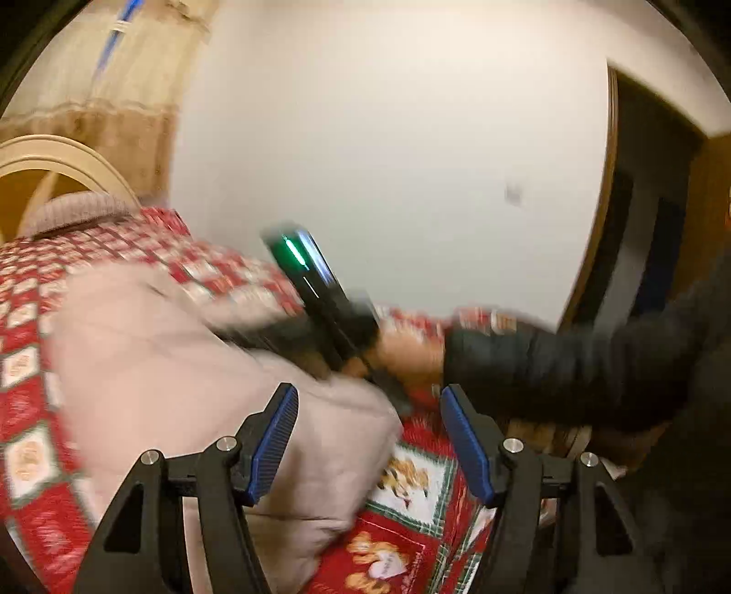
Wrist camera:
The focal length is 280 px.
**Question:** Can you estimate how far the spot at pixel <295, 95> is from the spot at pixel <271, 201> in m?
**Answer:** 0.73 m

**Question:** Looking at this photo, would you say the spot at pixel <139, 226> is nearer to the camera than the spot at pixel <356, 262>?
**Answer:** yes

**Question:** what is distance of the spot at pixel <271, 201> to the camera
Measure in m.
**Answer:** 1.60 m

